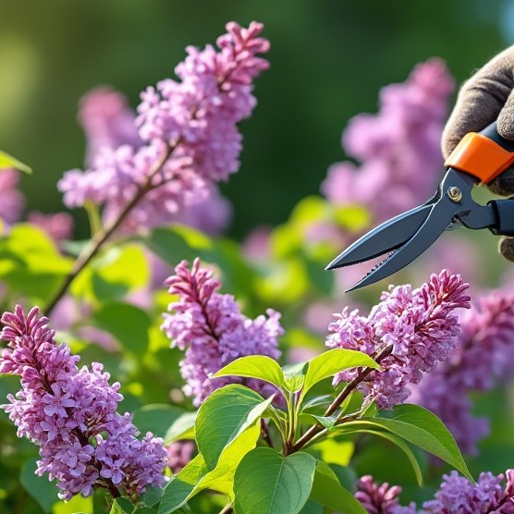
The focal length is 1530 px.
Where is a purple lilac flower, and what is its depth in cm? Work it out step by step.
Location: (177, 134)
Edge pixels: (105, 216), (264, 40)
Apparent size = sqrt((264 - 105)**2 + (216 - 40)**2) = 237 px
True size ~ 15.3 cm
Depth = focal length * true size / apparent size = 1530 * 15.3 / 237 = 98.8 cm
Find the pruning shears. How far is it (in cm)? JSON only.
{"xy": [483, 169], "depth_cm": 89.4}
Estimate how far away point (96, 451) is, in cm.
77.1
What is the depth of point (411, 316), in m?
0.760
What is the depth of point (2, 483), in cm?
98.7
